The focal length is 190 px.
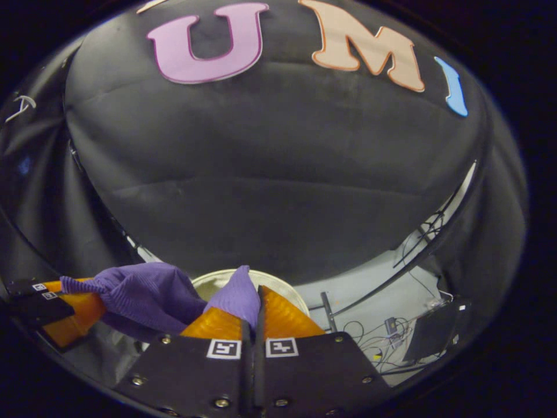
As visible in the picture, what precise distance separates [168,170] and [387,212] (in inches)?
27.51

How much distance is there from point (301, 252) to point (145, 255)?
2.621 feet

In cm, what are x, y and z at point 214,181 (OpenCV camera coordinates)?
(-16.6, -8.4, 46.1)

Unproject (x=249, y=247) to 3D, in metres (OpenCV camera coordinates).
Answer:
(-0.104, 0.159, 0.651)

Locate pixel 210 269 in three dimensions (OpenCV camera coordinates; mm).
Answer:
(-301, 310, 753)

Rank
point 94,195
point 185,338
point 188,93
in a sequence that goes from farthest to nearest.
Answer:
point 94,195 → point 188,93 → point 185,338

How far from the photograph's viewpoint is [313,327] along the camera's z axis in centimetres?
8.1

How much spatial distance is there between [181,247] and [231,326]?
2.200 ft

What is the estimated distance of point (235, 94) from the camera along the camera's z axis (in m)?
0.32

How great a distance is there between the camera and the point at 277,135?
0.39 m

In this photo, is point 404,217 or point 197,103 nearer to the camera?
point 197,103

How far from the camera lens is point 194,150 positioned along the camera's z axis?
0.40 meters

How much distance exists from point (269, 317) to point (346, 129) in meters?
0.44

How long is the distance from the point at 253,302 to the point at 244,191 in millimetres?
409

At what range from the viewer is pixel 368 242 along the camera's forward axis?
0.68 meters

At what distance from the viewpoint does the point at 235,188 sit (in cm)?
48.1

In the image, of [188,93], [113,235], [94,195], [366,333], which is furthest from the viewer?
[366,333]

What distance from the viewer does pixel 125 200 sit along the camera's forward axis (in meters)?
0.44

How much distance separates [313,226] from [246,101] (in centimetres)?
44.9

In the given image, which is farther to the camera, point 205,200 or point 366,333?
point 366,333

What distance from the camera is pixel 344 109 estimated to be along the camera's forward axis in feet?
1.12

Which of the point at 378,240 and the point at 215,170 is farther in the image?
the point at 378,240

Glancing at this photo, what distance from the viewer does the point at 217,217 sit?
21.44 inches
